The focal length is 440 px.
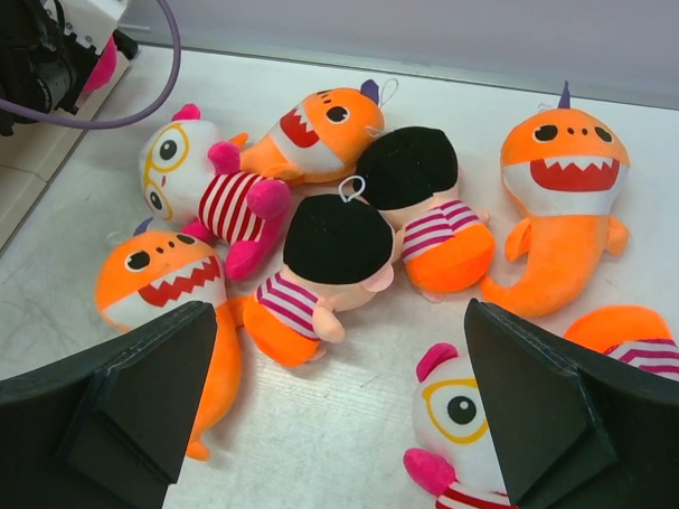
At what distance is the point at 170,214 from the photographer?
0.49 meters

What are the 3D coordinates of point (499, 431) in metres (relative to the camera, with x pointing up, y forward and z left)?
(-0.048, 0.120, -0.044)

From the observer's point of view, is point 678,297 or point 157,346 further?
point 678,297

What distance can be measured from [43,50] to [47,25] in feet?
0.08

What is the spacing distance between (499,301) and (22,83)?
1.550 ft

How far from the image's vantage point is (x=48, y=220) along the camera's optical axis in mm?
571

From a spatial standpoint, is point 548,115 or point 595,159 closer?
point 595,159

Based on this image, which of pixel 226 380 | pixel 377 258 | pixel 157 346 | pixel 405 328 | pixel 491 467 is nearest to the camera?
pixel 157 346

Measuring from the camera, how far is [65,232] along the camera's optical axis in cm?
56.0

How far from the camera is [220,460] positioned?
1.359ft

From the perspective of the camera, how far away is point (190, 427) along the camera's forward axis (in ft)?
0.43

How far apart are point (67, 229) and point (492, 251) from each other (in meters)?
0.52

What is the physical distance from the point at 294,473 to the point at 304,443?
0.03 meters

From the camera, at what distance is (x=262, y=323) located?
1.311 ft

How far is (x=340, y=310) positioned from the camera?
16.37 inches

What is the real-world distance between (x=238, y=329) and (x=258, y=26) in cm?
46.2

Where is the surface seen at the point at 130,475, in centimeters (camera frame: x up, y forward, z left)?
(-4.7, 9.4, 4.5)

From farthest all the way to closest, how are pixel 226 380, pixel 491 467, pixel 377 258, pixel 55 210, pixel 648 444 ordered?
1. pixel 55 210
2. pixel 226 380
3. pixel 377 258
4. pixel 491 467
5. pixel 648 444

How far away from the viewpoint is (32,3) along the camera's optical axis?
1.187 ft

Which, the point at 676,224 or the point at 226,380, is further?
the point at 676,224

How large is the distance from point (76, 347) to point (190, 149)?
0.836 feet

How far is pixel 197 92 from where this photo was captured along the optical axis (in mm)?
639

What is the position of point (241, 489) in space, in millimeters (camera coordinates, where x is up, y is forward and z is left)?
(-214, 401, 90)
